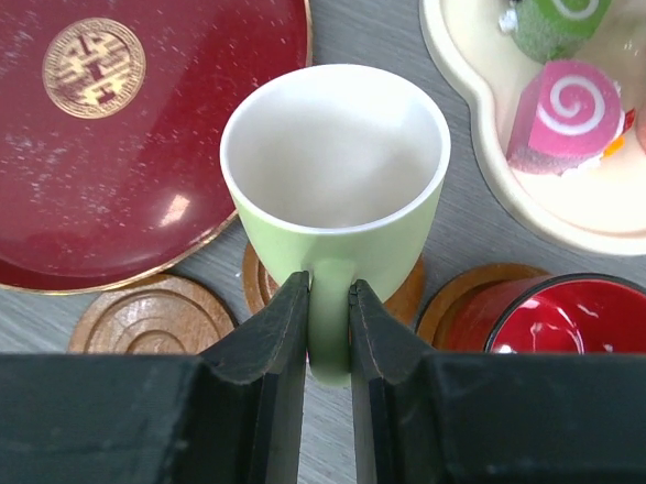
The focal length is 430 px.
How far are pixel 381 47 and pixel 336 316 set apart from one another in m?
0.213

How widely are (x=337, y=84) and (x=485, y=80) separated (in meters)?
0.132

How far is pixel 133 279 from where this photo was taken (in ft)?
0.824

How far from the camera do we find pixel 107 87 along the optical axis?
0.949 ft

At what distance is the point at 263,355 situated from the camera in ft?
0.265

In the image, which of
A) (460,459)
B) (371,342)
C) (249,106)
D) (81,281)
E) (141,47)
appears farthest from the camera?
(141,47)

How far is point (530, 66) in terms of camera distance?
0.263 m

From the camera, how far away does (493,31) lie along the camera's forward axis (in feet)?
0.875

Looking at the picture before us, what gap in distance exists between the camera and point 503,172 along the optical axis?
0.249 meters

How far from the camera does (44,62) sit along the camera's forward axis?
295 mm

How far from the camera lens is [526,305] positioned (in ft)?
0.801

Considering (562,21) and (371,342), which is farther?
(562,21)

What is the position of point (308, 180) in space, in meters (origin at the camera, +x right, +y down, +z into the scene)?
(-0.007, -0.028, 0.200)

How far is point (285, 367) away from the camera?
7.5 cm

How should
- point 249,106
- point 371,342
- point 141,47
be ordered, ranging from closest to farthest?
1. point 371,342
2. point 249,106
3. point 141,47

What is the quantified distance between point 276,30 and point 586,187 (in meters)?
0.219

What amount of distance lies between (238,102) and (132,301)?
0.142 metres

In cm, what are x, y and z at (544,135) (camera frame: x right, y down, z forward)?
(11.9, -5.7, 22.6)

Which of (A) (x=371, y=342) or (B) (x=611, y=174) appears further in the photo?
(B) (x=611, y=174)

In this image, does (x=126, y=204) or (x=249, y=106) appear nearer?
(x=249, y=106)

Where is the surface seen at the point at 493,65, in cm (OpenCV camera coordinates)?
(10.7, -11.1, 26.5)

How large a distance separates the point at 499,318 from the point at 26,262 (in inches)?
11.25
